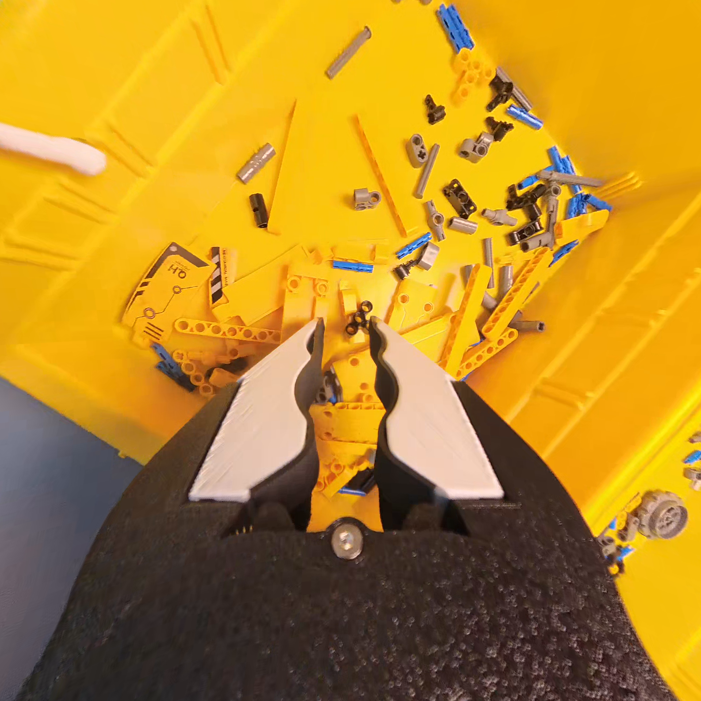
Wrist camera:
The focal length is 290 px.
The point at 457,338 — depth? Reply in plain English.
The depth is 6.6 inches.
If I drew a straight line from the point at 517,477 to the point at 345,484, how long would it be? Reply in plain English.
I get 5.8 inches.
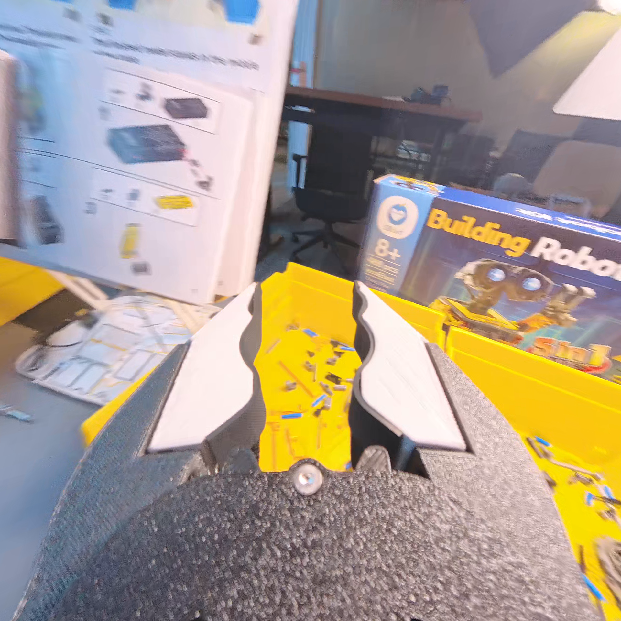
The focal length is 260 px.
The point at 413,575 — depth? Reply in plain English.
The depth is 1.6 inches.
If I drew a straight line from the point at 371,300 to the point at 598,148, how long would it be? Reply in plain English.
I get 10.7 inches.
